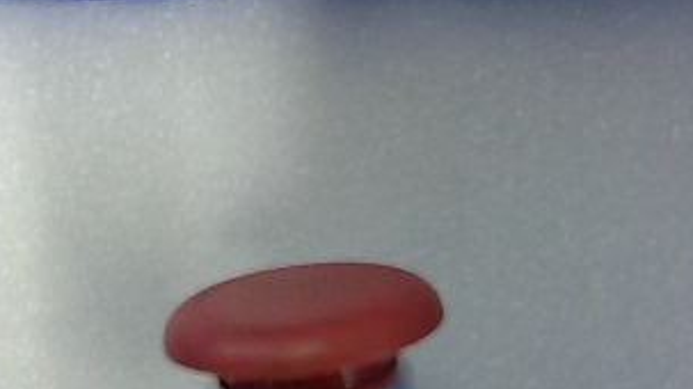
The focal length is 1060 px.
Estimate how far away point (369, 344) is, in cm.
13.3
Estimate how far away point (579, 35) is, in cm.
18.3
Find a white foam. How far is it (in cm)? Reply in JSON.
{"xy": [584, 156], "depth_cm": 18.5}
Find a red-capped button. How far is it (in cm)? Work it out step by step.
Location: (296, 335)
Edge pixels: (165, 347), (439, 322)
Size in pixels = √((439 − 165)² + (347 − 322)²) = 275 px
True size ≈ 3.6 cm
Depth = focal length × true size ÷ size in pixels = 1060 × 3.6 ÷ 275 = 13.9 cm
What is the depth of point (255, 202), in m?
0.19
